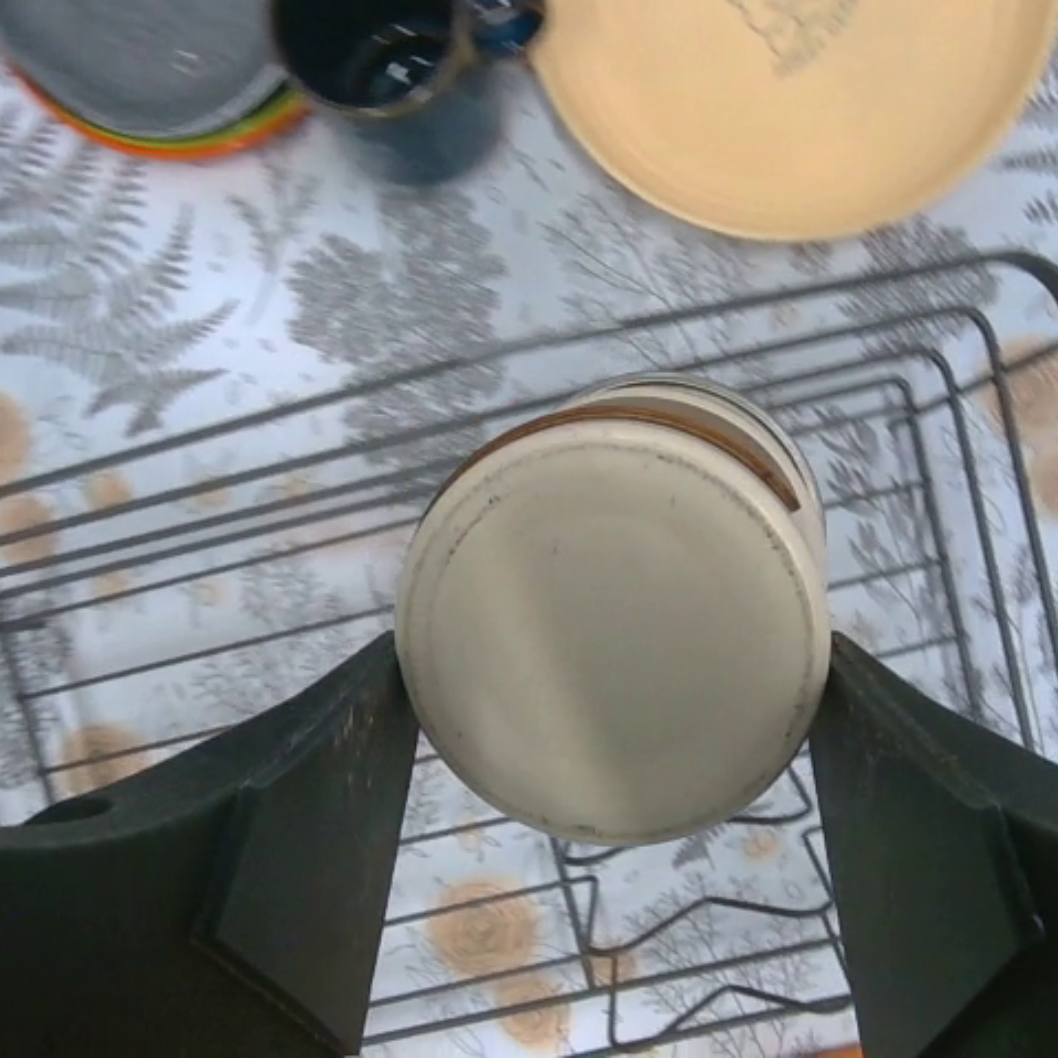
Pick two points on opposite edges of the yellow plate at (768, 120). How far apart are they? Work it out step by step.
Real span: about 16.6 cm
Opposite edges: (563, 120), (1015, 120)
Apparent span = 1015 - 563 = 452 px
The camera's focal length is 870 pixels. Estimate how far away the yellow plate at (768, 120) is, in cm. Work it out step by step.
Distance = focal length * real span / apparent span = 870 * 16.6 / 452 = 32.0 cm
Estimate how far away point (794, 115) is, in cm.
33.7
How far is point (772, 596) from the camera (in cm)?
12.0
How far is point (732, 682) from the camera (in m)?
0.123
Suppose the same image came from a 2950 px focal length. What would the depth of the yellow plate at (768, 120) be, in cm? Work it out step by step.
Distance = focal length * real span / apparent span = 2950 * 16.6 / 452 = 108.3 cm
